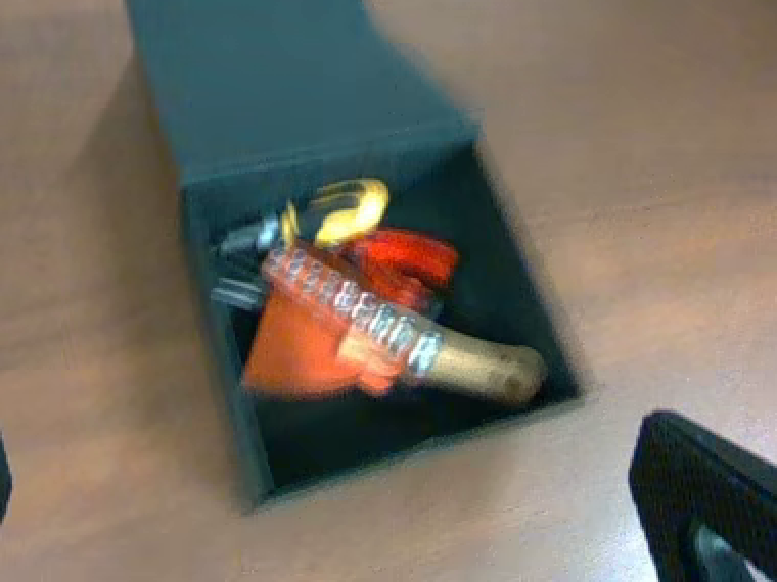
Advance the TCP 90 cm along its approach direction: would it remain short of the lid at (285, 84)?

no

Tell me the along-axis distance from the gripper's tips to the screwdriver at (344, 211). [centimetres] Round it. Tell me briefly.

33 cm along the approach axis.

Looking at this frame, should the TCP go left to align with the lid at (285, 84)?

yes

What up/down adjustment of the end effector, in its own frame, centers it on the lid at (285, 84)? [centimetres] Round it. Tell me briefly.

The gripper should go 5 cm down.

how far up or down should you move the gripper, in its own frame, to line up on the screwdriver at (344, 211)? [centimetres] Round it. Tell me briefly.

Move 12 cm down.

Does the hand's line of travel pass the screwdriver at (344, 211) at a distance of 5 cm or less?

no

